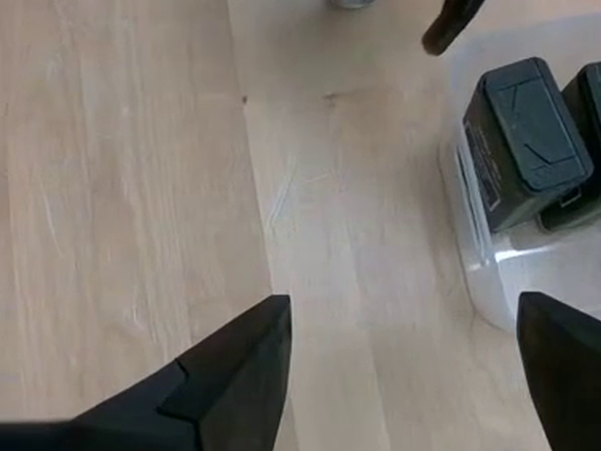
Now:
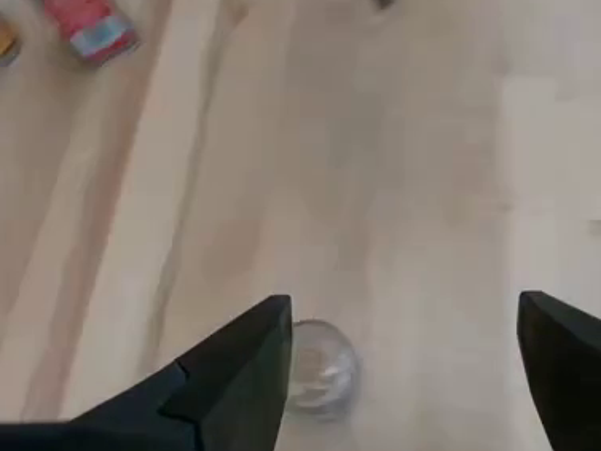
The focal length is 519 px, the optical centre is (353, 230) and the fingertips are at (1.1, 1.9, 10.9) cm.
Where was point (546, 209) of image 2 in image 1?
[278, 91]
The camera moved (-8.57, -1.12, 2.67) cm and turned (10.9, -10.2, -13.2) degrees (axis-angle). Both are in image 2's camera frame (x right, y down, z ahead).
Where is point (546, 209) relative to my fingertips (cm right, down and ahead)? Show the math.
In image 1: (278, 91)
Lens distortion: small
Without the rotation = (278, 91) rotated by (-10.9, 10.2, 13.2) degrees = (393, 190)
Shift in x = 393 - 546 = -153 px
Pixels from centre = 393 - 353 = 40 px
Depth = (focal length * move right - pixels from centre * move ahead) / shift = (519 * (-8.57) - 40 * 2.67) / (-153) = (-4447.83 - 106.8) / (-153) = -4554.63 / (-153) = 29.8 cm
Right of the camera = (x - centre x) * depth / focal length = (546 - 353) * 29.8 / 519 = 11.1 cm
Down from the camera = (y - centre y) * depth / focal length = (209 - 230) * 29.8 / 519 = -1.2 cm
Offset = (right, down, depth) - fingertips = (11.1, -1.2, 29.8) - (1.1, 1.9, 10.9) = (10.0, -3.1, 18.9) cm
Would the fingertips close on that exact spot? no
